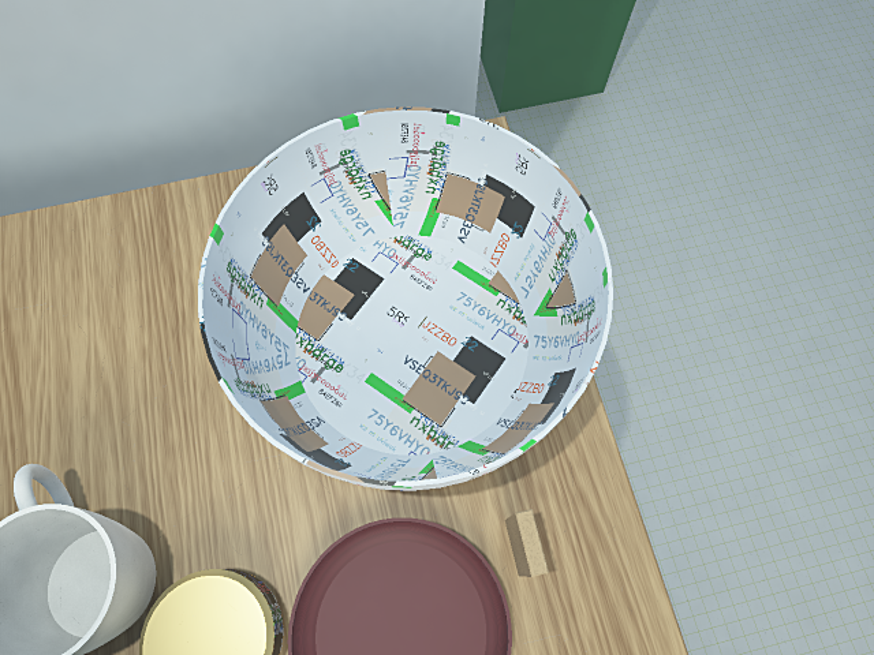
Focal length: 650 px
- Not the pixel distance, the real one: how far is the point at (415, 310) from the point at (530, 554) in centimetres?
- 21.0 cm
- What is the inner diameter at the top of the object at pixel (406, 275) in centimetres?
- 25.1 cm
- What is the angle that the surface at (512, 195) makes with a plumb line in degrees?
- 13°
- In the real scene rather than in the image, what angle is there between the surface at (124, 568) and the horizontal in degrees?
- 88°
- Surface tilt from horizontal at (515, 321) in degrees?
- 0°
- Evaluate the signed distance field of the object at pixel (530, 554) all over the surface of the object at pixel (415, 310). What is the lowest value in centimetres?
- 3.0 cm
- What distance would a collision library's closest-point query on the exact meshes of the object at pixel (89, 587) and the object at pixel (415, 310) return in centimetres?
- 10.6 cm
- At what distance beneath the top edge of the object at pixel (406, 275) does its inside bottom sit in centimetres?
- 11.7 cm
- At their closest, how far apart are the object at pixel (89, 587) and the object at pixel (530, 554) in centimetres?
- 23.9 cm
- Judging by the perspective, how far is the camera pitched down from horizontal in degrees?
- 70°
